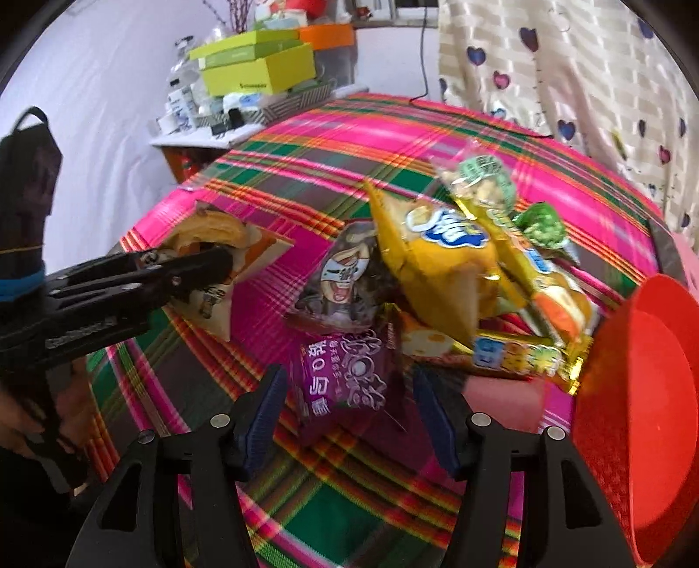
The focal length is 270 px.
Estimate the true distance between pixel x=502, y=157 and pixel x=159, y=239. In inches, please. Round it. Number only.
18
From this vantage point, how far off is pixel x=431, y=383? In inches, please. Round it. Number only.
4
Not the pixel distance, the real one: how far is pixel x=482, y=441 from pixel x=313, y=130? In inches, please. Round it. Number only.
18
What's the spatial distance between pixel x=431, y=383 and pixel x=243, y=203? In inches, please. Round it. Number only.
10
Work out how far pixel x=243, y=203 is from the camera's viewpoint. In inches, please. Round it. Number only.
10
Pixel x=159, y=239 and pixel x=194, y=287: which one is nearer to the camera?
pixel x=194, y=287
